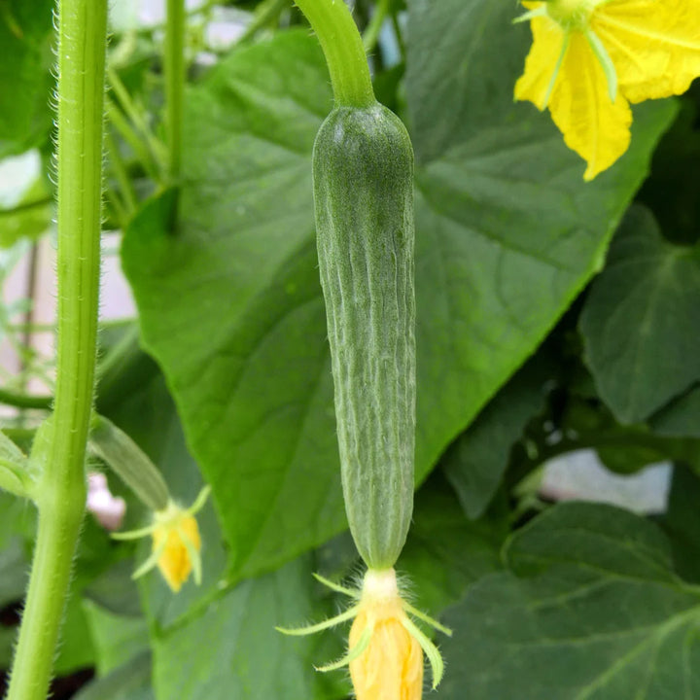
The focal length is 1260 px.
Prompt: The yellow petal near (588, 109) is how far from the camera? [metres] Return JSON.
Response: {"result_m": 0.208}

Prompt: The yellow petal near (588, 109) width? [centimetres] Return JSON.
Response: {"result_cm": 1.2}

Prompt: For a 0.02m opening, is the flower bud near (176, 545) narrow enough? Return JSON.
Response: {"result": true}

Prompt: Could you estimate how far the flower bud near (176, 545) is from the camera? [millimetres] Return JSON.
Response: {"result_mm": 254}

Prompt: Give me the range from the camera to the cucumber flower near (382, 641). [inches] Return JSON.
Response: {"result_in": 7.4}

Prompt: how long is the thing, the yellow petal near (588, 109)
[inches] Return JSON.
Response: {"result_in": 0.9}

